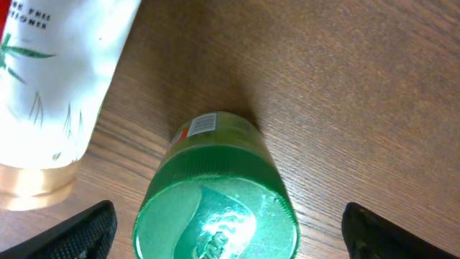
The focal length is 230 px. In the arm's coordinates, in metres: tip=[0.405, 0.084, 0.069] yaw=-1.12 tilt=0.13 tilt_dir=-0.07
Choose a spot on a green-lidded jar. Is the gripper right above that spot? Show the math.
Green-lidded jar: pixel (215, 215)
Where the gripper would land: (227, 214)
Gap right in the image ~ -0.005 m
Gap up in the image ~ 0.007 m
Image right, in the arm's axes = (cos(yaw), sin(yaw)) = (cos(-1.12), sin(-1.12)) = (0.436, -0.900)
Image up, in the arm's axes = (-sin(yaw), cos(yaw)) = (0.900, 0.436)
Move = gap right * image right + gap up * image up = -0.005 * (0.436, -0.900) + 0.007 * (0.900, 0.436) = (0.004, 0.008) m
Goal = tip + move = (0.405, 0.084) + (0.004, 0.008) = (0.409, 0.092) m
Length of the move = sqrt(0.004**2 + 0.008**2) = 0.009 m
Lined up (within 0.02 m)? 0.009 < 0.02, so yes
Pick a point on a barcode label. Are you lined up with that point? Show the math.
Barcode label: pixel (203, 124)
Where the gripper would land: (227, 214)
Gap right in the image ~ -0.011 m
Gap up in the image ~ 0.024 m
Image right, in the arm's axes = (cos(yaw), sin(yaw)) = (cos(-1.12), sin(-1.12)) = (0.436, -0.900)
Image up, in the arm's axes = (-sin(yaw), cos(yaw)) = (0.900, 0.436)
Move = gap right * image right + gap up * image up = -0.011 * (0.436, -0.900) + 0.024 * (0.900, 0.436) = (0.017, 0.020) m
Goal = tip + move = (0.405, 0.084) + (0.017, 0.020) = (0.422, 0.104) m
Length of the move = sqrt(0.017**2 + 0.020**2) = 0.026 m
Lined up (within 0.02 m)? 0.026 >= 0.02, so no
